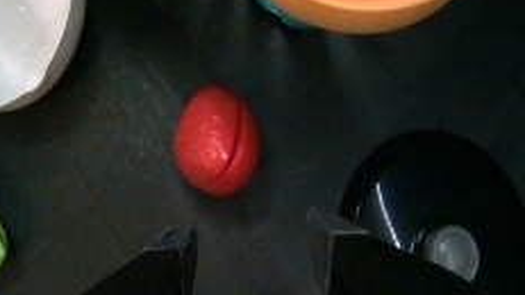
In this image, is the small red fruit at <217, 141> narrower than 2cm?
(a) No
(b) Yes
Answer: a
